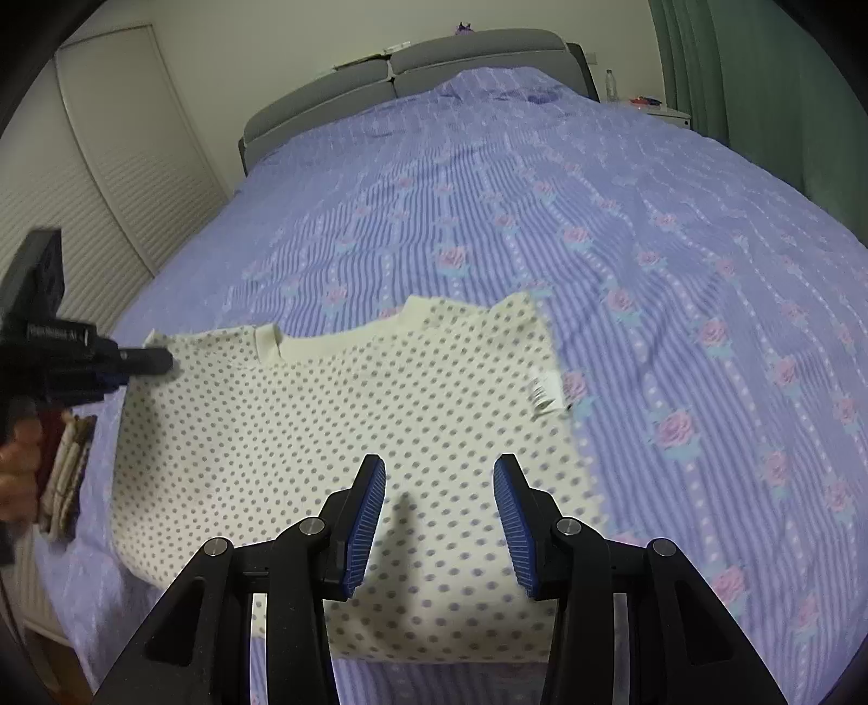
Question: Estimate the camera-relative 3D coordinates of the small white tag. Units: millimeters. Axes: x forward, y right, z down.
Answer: [153, 52, 8]

